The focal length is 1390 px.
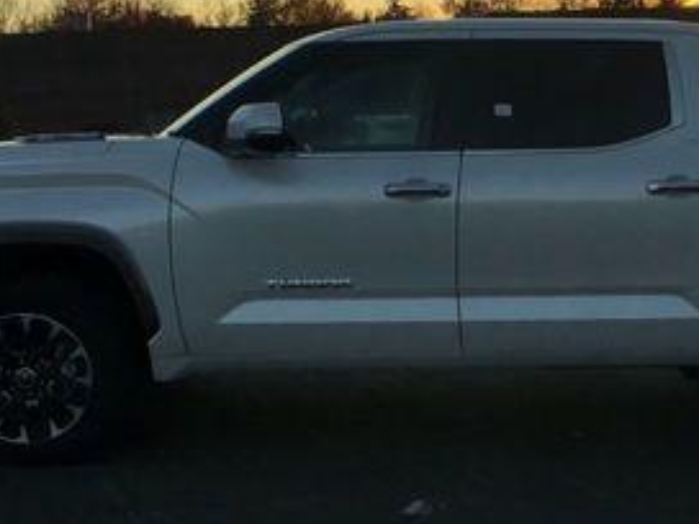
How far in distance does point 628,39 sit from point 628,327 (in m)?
1.29

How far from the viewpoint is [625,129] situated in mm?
5926

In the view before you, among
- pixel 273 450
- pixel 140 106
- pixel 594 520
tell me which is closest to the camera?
pixel 594 520

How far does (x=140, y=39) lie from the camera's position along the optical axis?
5316 centimetres

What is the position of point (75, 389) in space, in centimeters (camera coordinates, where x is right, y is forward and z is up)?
(-117, 618, -55)

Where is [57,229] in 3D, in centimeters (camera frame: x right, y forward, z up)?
(-121, 596, 13)

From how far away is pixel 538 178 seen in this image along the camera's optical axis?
584cm

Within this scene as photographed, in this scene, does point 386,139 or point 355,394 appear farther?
point 355,394

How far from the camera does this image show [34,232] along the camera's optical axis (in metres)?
5.97

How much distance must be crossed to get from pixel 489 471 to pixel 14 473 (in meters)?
2.05

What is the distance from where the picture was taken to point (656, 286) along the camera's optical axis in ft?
19.2

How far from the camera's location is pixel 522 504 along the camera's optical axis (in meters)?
5.60

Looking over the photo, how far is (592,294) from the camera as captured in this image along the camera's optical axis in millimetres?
5867

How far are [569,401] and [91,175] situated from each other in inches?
112

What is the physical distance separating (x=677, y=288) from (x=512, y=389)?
6.59 feet

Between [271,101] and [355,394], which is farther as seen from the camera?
[355,394]

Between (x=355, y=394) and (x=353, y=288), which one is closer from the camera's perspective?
(x=353, y=288)

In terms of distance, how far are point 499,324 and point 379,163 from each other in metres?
0.86

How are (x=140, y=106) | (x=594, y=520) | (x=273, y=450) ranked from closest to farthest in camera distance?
(x=594, y=520), (x=273, y=450), (x=140, y=106)

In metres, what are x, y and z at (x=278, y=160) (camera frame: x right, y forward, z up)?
(-0.30, 5.96, 0.43)

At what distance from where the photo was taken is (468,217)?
585cm

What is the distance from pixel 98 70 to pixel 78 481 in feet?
159

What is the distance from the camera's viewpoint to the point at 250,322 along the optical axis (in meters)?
5.97
